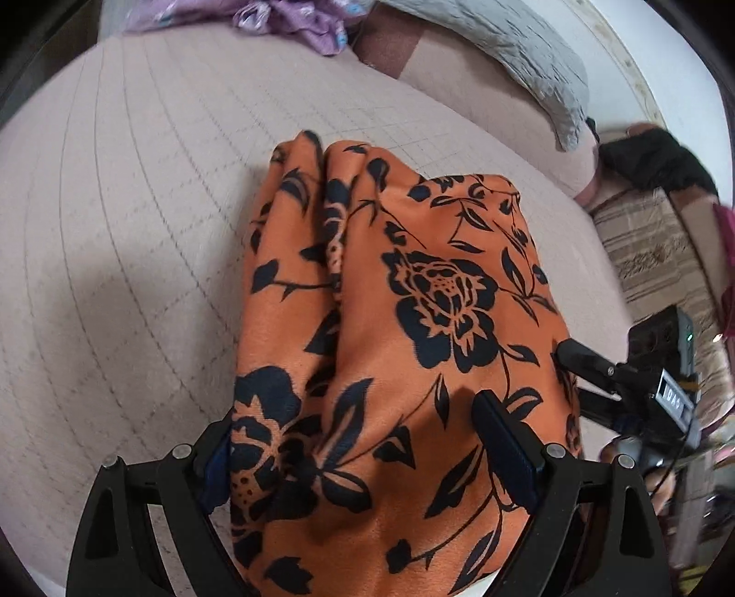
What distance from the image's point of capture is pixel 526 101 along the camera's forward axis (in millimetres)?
410

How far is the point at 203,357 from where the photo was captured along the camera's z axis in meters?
0.116

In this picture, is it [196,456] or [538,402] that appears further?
[538,402]

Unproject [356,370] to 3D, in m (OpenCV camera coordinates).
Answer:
(-0.003, 0.016, 0.081)

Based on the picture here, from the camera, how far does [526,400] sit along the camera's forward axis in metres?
0.118

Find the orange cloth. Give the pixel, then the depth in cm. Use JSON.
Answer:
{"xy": [414, 349], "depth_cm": 9.2}

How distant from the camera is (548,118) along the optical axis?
43.5 centimetres

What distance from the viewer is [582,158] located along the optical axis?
1.698 ft

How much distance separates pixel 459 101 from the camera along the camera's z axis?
0.441 metres

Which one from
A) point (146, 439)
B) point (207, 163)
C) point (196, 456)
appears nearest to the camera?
point (196, 456)

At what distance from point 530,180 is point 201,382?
1.987 feet

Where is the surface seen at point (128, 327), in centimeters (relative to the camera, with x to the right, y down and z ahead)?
(-11.6, 0.6, 10.1)

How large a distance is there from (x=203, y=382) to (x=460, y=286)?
0.129 metres

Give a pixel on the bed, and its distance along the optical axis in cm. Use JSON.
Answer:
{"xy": [138, 230], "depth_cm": 11.7}

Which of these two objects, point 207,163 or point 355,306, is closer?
point 355,306

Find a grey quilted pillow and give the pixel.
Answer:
(519, 60)

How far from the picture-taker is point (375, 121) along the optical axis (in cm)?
26.5

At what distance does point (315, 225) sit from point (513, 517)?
0.492ft

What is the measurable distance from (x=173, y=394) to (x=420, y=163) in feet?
0.961

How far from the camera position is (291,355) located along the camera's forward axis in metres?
0.087
